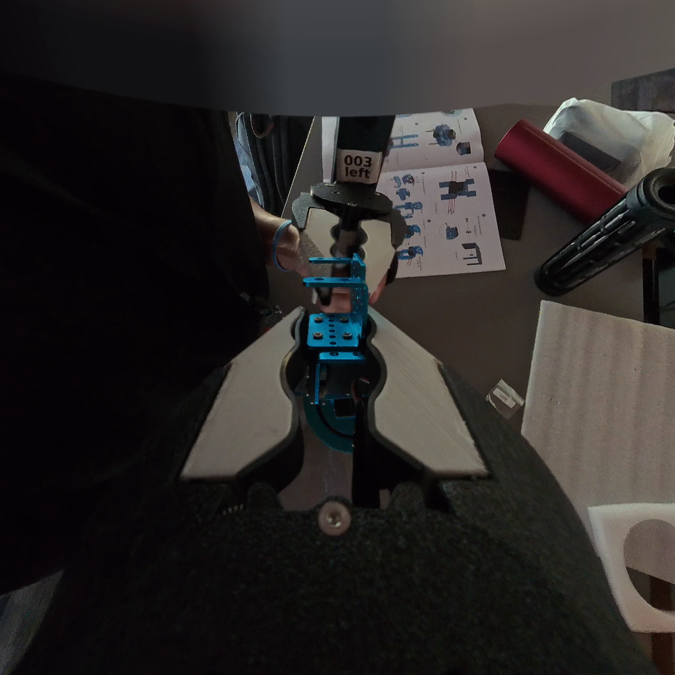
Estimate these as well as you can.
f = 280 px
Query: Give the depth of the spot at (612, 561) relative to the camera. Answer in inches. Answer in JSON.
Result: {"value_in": 12.6}
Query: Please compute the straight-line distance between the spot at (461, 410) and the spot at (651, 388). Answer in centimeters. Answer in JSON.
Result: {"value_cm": 48.9}
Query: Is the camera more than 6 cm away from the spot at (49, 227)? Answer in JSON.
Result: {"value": true}
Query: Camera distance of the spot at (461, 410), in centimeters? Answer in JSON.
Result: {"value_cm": 7.8}
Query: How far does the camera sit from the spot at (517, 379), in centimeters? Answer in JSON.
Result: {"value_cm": 40.2}
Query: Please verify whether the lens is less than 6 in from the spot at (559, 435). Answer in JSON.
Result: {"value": false}
